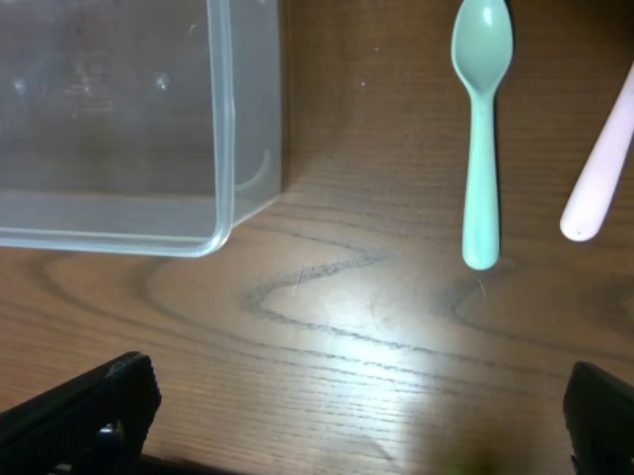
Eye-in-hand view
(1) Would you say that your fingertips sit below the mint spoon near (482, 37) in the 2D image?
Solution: Yes.
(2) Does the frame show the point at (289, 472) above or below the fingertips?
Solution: In the frame, the point at (289, 472) is below the fingertips.
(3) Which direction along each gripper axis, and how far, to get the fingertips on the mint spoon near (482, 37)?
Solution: The fingertips will meet the mint spoon near (482, 37) after a gripper-frame move of 6.9 centimeters right, 7.3 centimeters up and 18.5 centimeters forward.
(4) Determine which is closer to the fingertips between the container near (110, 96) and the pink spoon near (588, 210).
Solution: Between the container near (110, 96) and the pink spoon near (588, 210), the closer to the fingers is the pink spoon.
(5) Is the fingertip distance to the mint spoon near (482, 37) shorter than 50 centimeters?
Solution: yes
